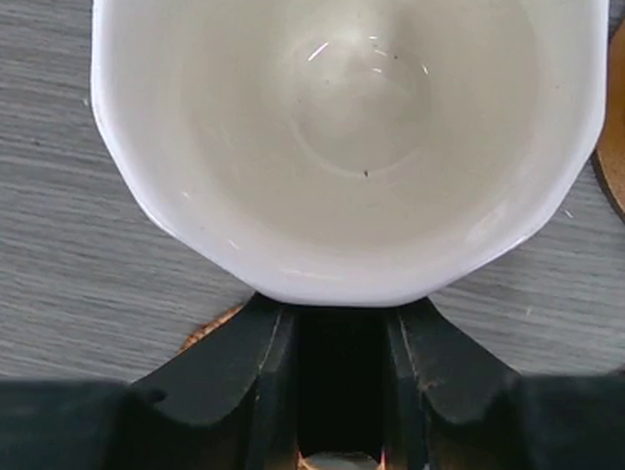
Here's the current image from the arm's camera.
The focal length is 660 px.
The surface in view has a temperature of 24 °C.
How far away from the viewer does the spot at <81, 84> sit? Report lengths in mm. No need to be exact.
approx. 245 millimeters
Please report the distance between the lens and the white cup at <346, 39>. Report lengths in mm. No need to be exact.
approx. 130 millimeters
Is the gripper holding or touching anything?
The gripper's dark fingers are right by the rim of a white cup or bowl, but it isn't clear whether they are touching it.
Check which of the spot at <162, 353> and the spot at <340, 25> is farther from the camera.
the spot at <162, 353>
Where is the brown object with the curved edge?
It is on the gray surface, to the right of the white cup or bowl.
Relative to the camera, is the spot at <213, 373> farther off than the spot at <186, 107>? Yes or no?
no
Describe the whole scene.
A white, glossy cup or bowl, seen from above, fills much of the upper part of the view, with a few tiny dark specks inside it. Behind it is a gray surface with a wood-grain look, and a brown object with a curved edge is partly visible at the right. Dark gripper fingers come in from the bottom, with a bit of something brown and textured showing behind them.
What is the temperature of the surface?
The surface is at 24 °C.
